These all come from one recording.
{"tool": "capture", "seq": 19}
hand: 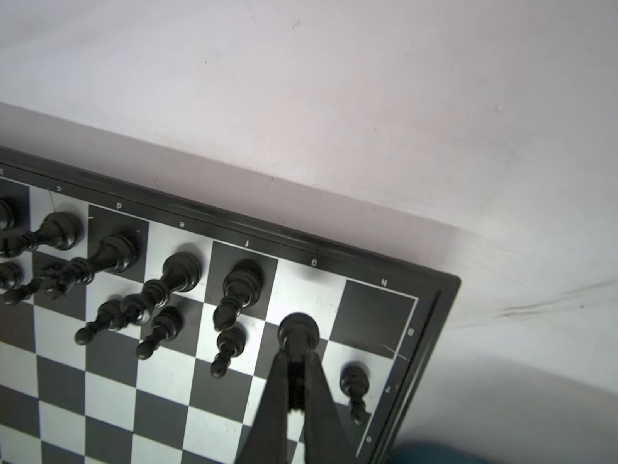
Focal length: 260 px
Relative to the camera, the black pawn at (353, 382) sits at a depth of 5.5 inches.
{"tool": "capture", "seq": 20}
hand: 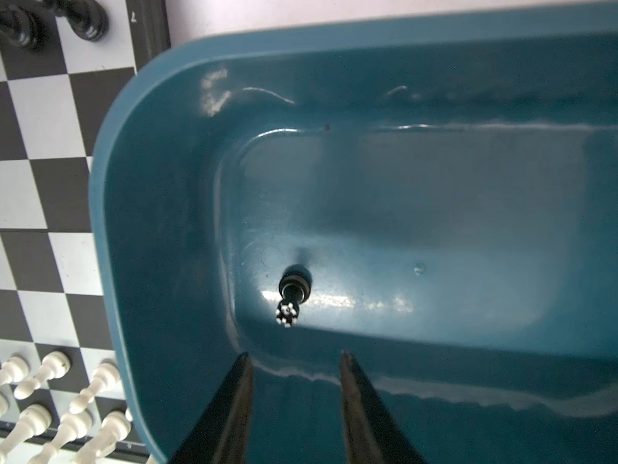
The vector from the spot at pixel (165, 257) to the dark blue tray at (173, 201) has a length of 0.9 inches.
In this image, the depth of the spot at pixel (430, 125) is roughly 4.6 inches.
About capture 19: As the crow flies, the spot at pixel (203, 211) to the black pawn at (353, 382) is 4.5 inches.
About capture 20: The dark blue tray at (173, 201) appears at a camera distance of 4.2 inches.
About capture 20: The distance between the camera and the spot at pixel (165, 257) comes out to 4.2 inches.
